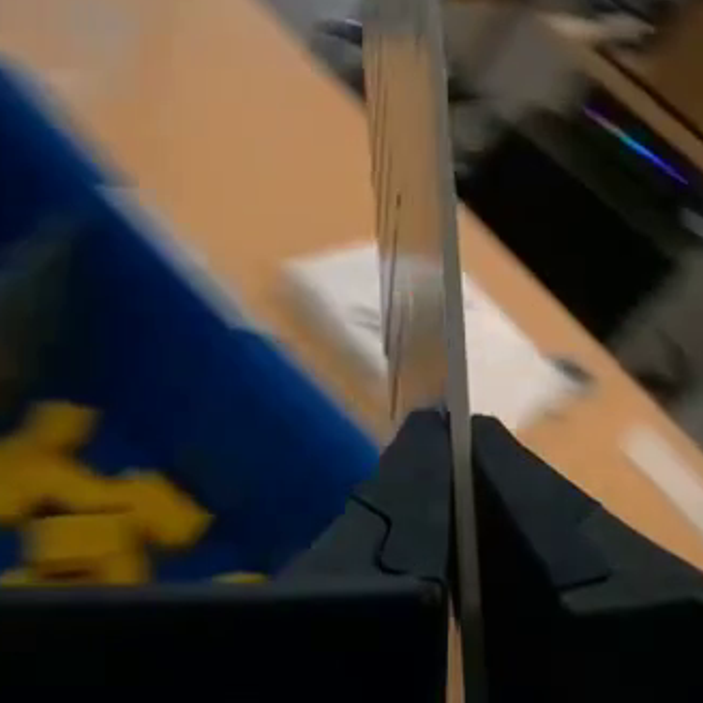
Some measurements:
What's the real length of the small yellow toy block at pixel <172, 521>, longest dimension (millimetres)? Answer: 68 mm
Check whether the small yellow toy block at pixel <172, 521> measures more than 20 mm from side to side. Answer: yes
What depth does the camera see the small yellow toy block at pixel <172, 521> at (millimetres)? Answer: 491 mm
